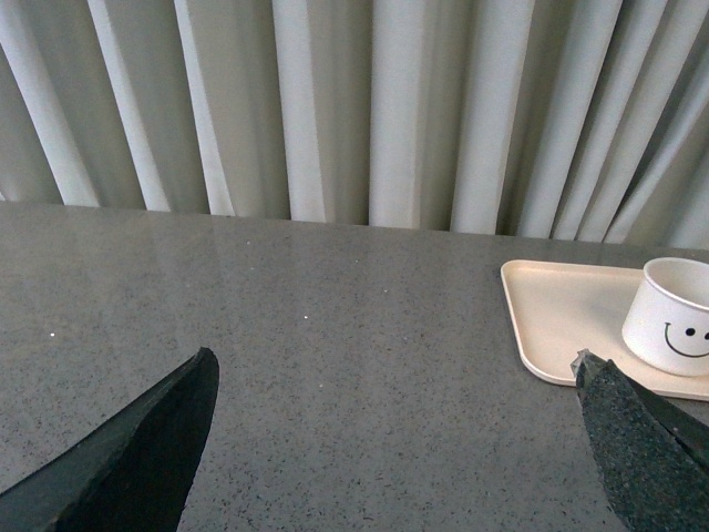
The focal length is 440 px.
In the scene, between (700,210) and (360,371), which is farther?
(700,210)

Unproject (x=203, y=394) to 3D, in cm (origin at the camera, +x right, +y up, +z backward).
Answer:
(-3.1, -2.5, -9.1)

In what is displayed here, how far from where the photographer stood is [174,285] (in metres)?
0.563

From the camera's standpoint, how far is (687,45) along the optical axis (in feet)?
1.663

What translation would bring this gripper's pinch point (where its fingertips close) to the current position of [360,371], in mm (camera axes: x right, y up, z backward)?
(-2, -75, -330)

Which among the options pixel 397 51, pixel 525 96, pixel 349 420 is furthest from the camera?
pixel 525 96

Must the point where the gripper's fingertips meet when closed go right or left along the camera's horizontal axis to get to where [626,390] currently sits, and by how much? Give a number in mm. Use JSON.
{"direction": "right", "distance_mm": 43}

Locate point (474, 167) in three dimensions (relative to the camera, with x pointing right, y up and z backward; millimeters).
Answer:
(174, 151, -636)

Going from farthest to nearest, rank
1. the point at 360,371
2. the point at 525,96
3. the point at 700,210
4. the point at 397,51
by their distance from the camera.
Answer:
the point at 700,210, the point at 525,96, the point at 397,51, the point at 360,371

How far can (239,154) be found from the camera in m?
0.678

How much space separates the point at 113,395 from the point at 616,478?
1.390ft

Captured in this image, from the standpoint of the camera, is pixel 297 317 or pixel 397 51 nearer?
pixel 297 317

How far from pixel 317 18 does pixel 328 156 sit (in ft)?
0.603

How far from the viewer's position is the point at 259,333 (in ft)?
1.576

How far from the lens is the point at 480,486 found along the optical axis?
1.085ft

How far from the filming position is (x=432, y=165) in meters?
0.669

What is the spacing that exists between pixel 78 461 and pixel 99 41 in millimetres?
735

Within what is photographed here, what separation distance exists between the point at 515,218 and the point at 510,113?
0.609 ft

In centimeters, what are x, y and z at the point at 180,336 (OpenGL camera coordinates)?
(-18.8, -6.9, -47.6)

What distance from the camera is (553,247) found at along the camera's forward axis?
65.5cm

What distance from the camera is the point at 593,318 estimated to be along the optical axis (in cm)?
50.7

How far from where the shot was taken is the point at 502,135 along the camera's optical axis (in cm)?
59.7

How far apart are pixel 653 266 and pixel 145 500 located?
19.55 inches

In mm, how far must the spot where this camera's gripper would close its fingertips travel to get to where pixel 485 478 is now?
286

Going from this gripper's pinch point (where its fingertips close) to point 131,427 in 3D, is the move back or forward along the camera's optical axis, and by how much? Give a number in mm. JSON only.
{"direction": "back", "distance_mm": 30}

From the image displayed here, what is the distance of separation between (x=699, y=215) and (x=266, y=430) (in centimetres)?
68.3

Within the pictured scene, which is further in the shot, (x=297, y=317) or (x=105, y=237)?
(x=105, y=237)
